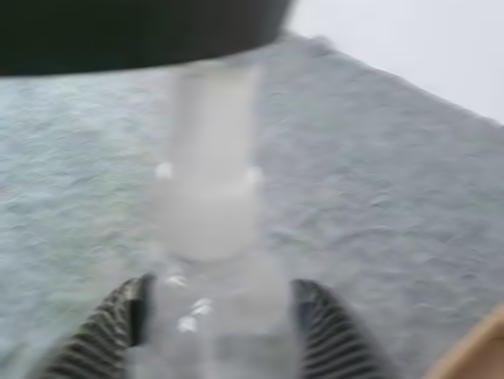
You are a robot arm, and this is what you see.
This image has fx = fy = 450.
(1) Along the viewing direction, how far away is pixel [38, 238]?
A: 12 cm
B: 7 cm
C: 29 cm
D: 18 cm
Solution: C
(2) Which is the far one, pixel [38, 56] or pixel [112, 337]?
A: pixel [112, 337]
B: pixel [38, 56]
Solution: A
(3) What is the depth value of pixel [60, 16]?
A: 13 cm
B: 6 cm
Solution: B
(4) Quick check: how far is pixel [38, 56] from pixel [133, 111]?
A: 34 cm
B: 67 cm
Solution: A
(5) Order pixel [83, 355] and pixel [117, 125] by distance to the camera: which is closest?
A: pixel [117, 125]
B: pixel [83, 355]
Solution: B
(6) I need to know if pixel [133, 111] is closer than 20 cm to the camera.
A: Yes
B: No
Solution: B
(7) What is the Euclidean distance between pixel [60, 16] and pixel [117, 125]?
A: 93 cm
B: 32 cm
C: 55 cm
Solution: B
